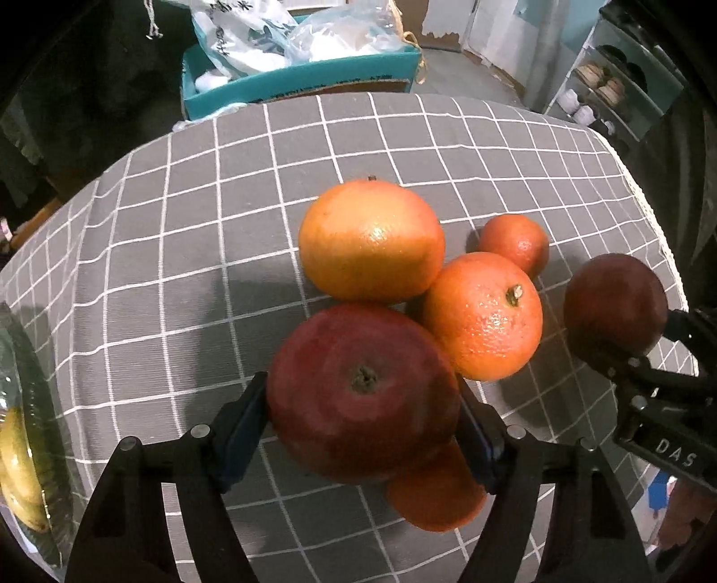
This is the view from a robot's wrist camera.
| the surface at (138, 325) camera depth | 4.6 inches |
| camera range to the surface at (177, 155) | 6.0 inches |
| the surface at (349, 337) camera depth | 3.2 inches |
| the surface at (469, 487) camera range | 3.2 inches |
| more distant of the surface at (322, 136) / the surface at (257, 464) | the surface at (322, 136) |
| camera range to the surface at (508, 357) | 4.1 inches |
